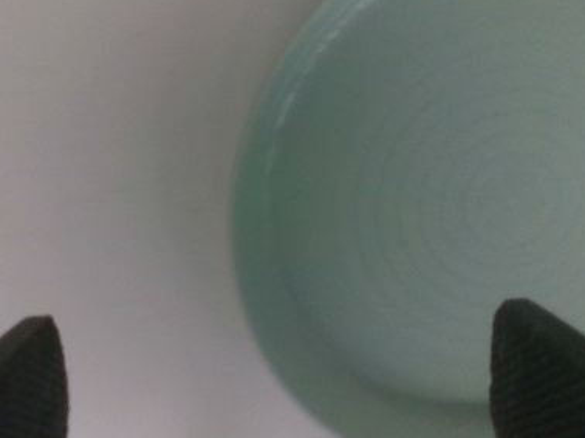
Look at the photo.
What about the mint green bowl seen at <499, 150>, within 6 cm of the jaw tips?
Nope
